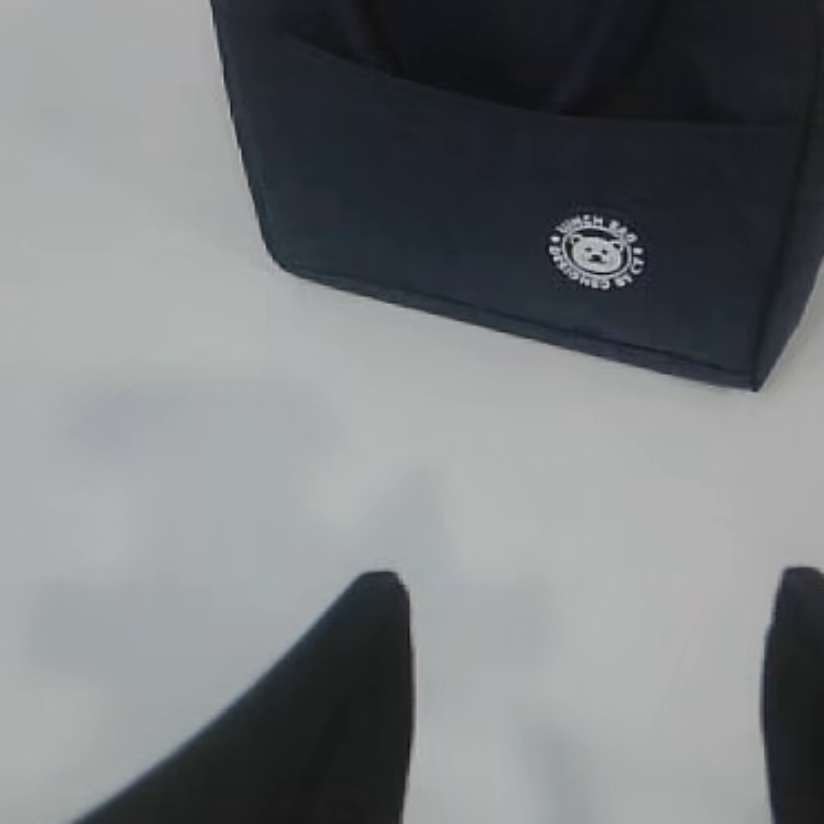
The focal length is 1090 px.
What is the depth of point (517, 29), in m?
0.338
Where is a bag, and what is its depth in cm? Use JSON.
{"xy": [539, 98], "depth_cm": 35.2}
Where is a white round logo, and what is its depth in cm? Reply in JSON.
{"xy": [599, 253], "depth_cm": 39.1}
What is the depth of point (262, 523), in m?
0.399
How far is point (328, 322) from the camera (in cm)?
45.7
